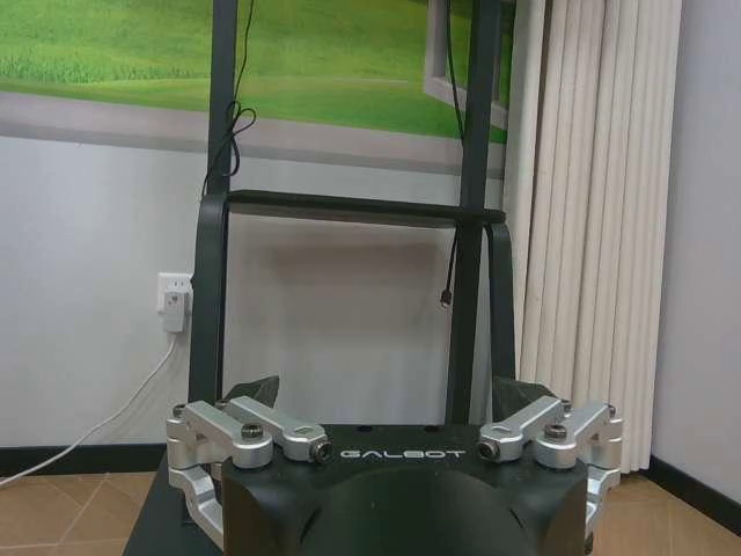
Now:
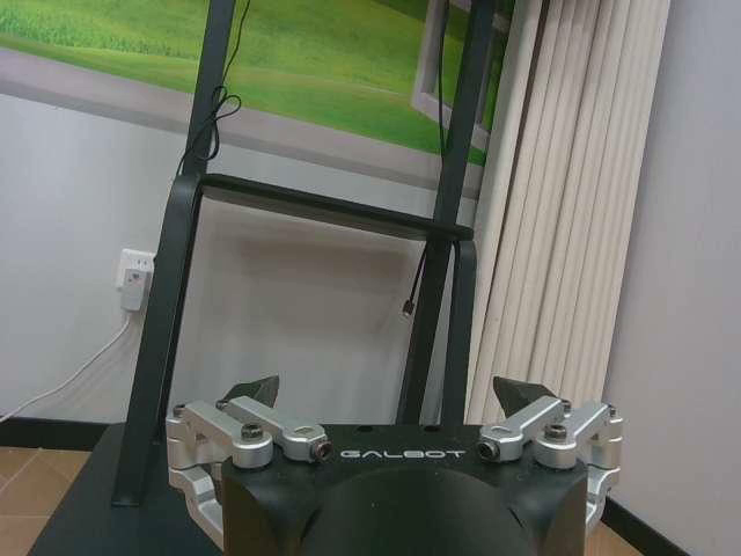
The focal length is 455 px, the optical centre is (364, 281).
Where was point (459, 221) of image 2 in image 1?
[486, 205]
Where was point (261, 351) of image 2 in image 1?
[303, 357]
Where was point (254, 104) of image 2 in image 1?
[267, 114]
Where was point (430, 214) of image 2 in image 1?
[456, 202]
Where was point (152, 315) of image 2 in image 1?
[197, 334]
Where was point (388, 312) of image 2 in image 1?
[425, 304]
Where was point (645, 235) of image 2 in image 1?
[685, 194]
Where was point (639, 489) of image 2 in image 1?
[708, 458]
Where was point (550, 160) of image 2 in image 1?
[575, 129]
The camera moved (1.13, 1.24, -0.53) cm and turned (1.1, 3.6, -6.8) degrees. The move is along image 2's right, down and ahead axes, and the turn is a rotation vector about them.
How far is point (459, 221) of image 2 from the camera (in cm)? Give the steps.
In image 1: (486, 205)
Lens distortion: small
Corrected for the turn = (486, 205) rotated by (-1.1, -3.6, 6.8) degrees = (463, 228)
Shift in y = 228 - 221 = 7 px, too small to triangulate
Estimated depth ≈ 109.8 cm
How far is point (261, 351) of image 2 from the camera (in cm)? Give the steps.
In image 1: (303, 357)
Lens distortion: small
Corrected for the turn = (303, 357) rotated by (-1.1, -3.6, 6.8) degrees = (264, 357)
Shift in y = 357 - 351 = 6 px, too small to triangulate
Estimated depth ≈ 101.5 cm
